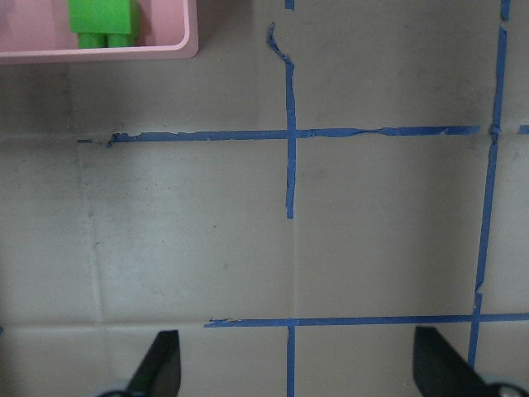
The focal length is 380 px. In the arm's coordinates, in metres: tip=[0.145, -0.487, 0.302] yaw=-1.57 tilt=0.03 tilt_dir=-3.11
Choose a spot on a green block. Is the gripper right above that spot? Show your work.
Green block: pixel (100, 23)
Going straight down, the gripper lands at: (276, 211)
Error right in the picture ~ -0.179 m
Error up in the picture ~ 0.207 m
Picture right, in the arm's axes = (cos(yaw), sin(yaw)) = (cos(-1.57), sin(-1.57)) = (0.001, -1.000)
Picture up, in the arm's axes = (-sin(yaw), cos(yaw)) = (1.000, 0.001)
Move = error right * picture right + error up * picture up = -0.179 * (0.001, -1.000) + 0.207 * (1.000, 0.001) = (0.207, 0.179) m
New position = tip + move = (0.145, -0.487) + (0.207, 0.179) = (0.352, -0.308) m
Length of the move = sqrt(0.207**2 + 0.179**2) = 0.274 m
Lined up (within 0.02 m)? 0.274 >= 0.02, so no
